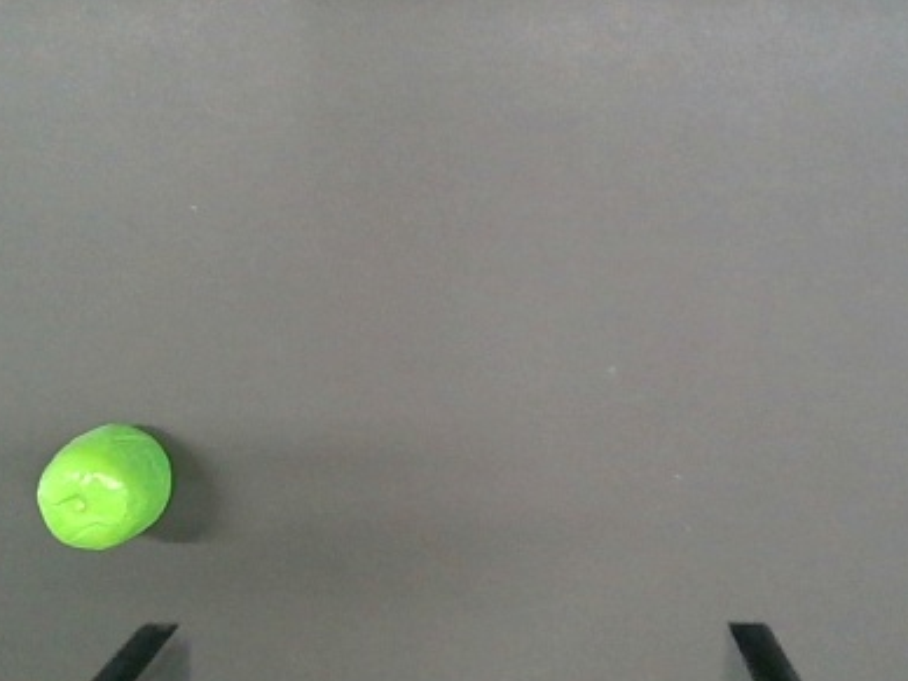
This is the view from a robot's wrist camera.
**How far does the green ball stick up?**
It stands 0.066 metres high.

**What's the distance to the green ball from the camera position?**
It's roughly 0.556 metres from the lens.

